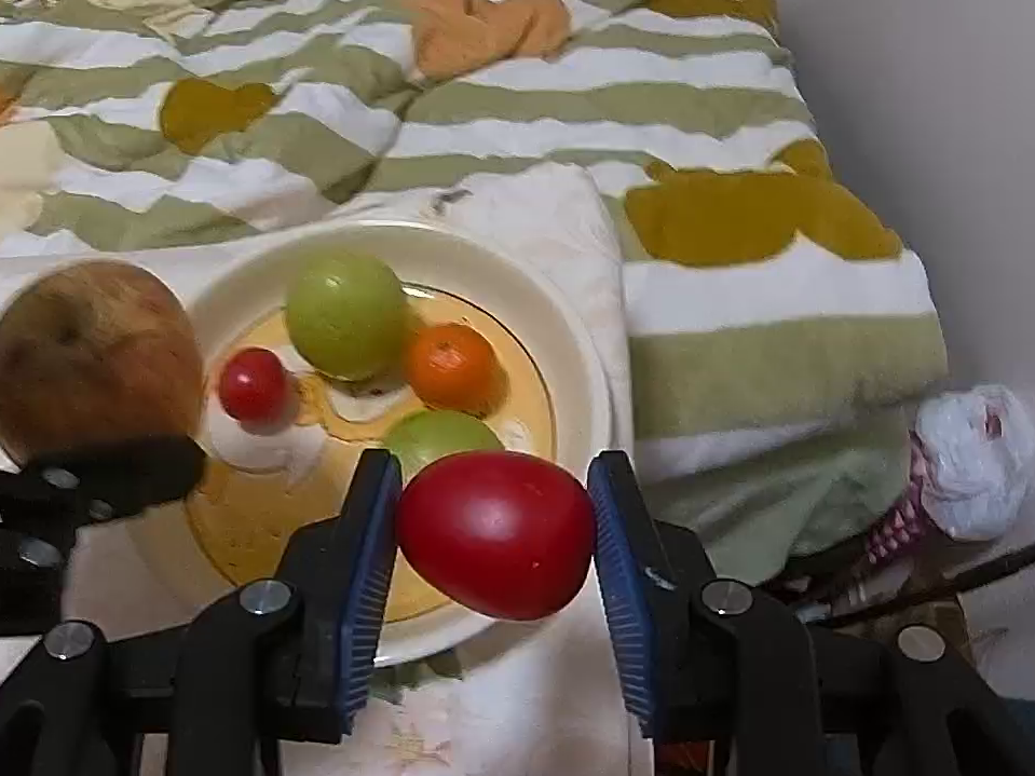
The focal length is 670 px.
### In a depth map from this camera where larger values mean farther, would the red tomato at <496, 530> have a larger value than the green apple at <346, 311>?
no

### Does the red tomato at <496, 530> miss out on being the more distant of it and the green apple from the lens?
yes

### After a top-bottom mirror of this image, would the green apple sit in the right or left half?
left

